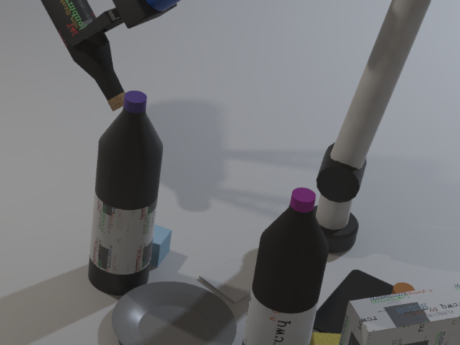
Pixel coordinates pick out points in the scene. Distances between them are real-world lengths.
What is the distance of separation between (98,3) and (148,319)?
89.8 centimetres

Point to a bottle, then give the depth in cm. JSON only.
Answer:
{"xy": [287, 276], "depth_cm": 171.4}

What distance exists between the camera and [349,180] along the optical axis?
203.0 centimetres

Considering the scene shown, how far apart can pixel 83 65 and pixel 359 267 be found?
513 millimetres

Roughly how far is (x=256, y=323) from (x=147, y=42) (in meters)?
0.90

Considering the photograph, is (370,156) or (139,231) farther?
(370,156)

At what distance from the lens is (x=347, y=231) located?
2.10 metres

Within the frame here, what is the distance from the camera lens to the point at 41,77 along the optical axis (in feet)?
7.90

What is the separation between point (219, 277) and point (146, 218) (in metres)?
0.18

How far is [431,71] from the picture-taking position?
2.59 meters

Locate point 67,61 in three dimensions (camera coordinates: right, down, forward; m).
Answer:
(-0.290, -0.198, 2.462)

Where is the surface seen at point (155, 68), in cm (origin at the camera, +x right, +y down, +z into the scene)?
(-13.3, -18.6, 247.8)

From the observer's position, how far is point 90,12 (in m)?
2.02

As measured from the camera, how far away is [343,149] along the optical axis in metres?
2.02

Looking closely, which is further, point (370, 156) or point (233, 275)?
point (370, 156)

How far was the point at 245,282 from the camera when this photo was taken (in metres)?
2.02

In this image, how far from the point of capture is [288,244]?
170.1cm

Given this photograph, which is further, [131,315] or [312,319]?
[131,315]
